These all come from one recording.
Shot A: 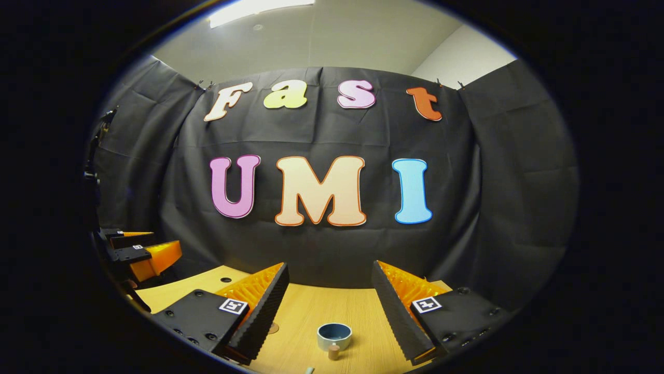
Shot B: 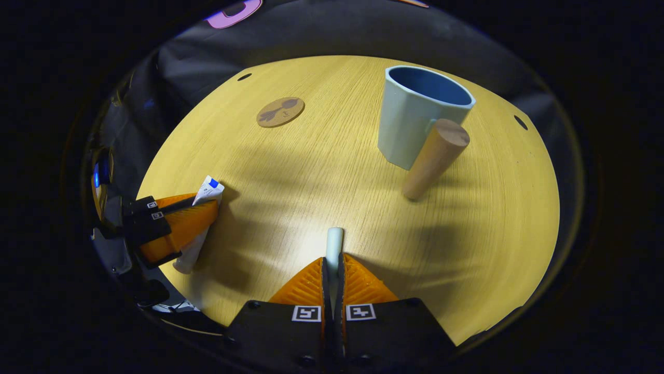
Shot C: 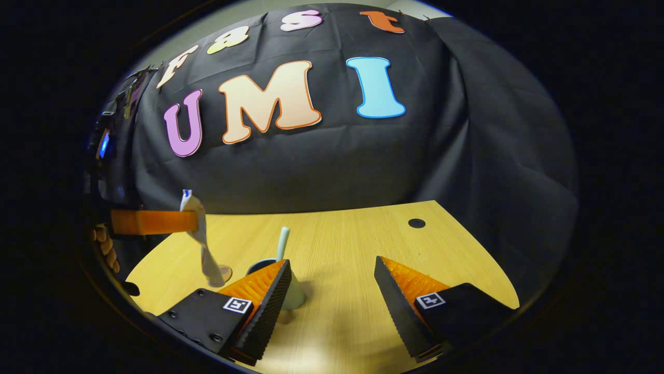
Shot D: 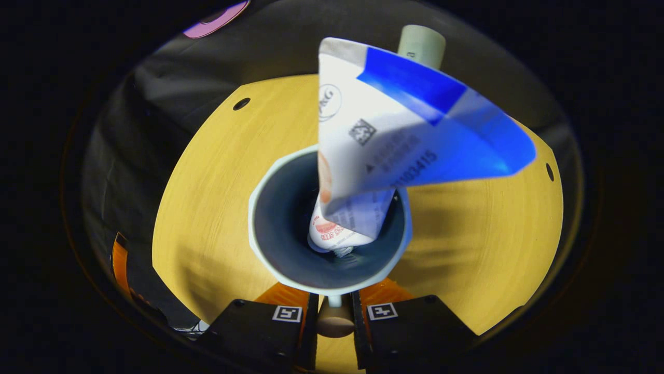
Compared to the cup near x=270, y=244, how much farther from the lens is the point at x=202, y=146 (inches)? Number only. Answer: 9.6
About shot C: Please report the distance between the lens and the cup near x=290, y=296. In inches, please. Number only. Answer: 8.4
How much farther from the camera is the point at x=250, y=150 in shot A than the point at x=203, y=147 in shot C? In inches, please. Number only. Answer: 5.7
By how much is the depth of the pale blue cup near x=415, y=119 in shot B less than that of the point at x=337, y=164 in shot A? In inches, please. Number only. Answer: 21.6
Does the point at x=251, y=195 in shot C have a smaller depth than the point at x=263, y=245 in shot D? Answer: no
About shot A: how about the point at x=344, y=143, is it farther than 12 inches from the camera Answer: yes
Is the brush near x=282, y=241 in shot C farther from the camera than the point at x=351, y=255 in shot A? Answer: no
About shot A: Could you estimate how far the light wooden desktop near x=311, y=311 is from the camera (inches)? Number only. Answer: 16.4
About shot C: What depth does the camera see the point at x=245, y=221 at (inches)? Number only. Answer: 23.2
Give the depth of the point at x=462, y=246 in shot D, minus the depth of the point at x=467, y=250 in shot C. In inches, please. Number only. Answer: -4.9
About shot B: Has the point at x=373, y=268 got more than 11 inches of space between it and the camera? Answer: no
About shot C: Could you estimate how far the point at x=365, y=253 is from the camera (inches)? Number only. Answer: 14.7
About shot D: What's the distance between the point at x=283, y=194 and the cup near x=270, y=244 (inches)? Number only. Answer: 1.3
